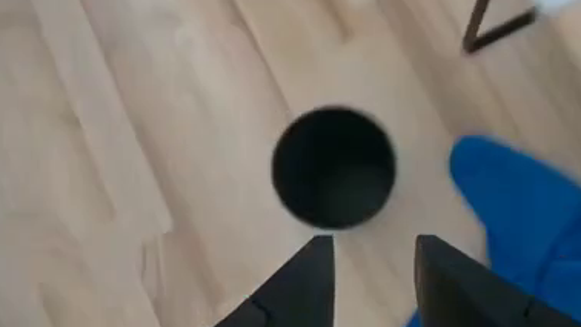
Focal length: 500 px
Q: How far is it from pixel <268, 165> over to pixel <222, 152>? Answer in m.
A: about 0.044 metres
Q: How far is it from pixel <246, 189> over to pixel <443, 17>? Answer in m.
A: about 0.232 metres
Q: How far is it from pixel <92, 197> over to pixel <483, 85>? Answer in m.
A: about 0.364 metres
